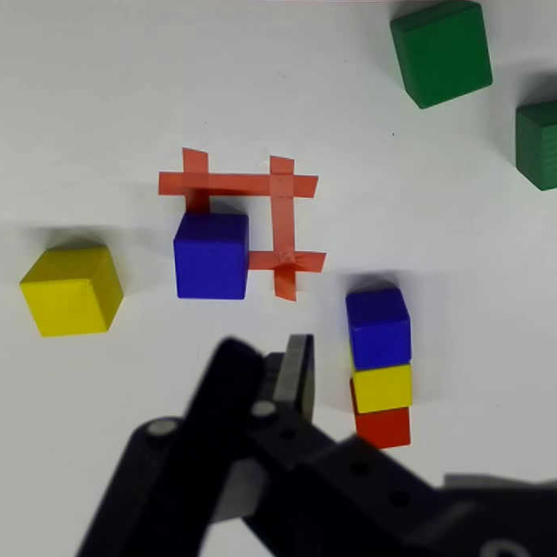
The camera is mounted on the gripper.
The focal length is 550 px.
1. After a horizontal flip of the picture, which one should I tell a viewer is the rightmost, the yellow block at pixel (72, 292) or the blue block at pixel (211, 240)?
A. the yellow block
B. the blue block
A.
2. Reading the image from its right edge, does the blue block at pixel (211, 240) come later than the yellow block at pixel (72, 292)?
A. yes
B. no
B.
